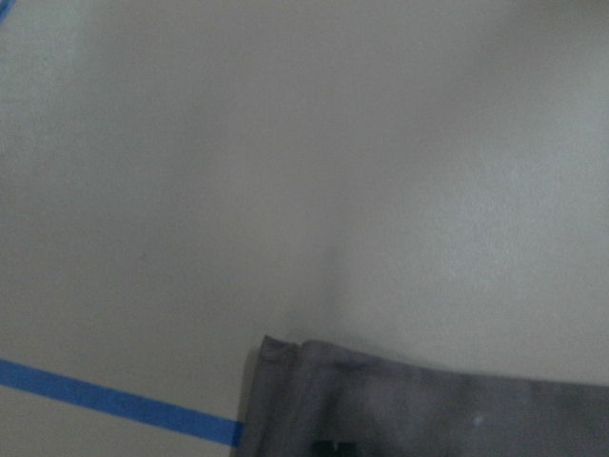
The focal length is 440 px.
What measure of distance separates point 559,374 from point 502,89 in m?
0.167

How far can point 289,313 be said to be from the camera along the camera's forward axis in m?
0.215

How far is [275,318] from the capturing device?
0.702 ft

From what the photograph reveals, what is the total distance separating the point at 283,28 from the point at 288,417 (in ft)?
0.741

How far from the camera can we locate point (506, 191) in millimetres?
247

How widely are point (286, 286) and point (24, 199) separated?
14.2 centimetres

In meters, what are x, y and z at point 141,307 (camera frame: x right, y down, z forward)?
(-0.078, 0.036, 0.211)

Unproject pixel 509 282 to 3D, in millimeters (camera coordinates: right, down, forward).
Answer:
(105, 26, 228)

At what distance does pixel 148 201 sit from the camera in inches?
9.10

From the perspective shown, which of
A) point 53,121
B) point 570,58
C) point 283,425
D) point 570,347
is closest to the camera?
point 283,425

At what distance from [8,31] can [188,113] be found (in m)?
0.124

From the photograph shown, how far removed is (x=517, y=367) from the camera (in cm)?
21.2

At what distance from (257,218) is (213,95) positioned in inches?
3.21

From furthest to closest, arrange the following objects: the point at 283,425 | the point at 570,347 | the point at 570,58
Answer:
1. the point at 570,58
2. the point at 570,347
3. the point at 283,425

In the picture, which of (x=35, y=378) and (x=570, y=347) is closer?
(x=35, y=378)

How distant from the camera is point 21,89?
0.250 metres

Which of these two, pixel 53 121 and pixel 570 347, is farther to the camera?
pixel 53 121

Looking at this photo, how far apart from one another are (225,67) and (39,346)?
0.588 feet

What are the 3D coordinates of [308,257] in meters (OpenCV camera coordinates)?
(0.002, 0.013, 0.226)

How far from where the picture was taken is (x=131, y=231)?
0.736 ft

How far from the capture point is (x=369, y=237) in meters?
0.232

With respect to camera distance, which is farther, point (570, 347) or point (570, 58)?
point (570, 58)

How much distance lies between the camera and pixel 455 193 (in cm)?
24.4
